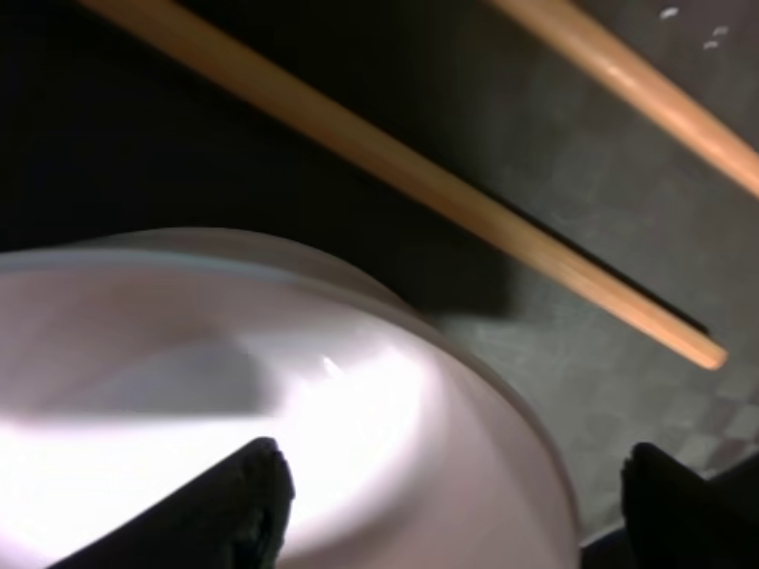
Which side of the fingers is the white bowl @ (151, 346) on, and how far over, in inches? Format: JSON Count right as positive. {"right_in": -2}
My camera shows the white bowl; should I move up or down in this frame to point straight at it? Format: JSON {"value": "up"}
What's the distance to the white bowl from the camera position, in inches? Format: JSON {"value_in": 4}
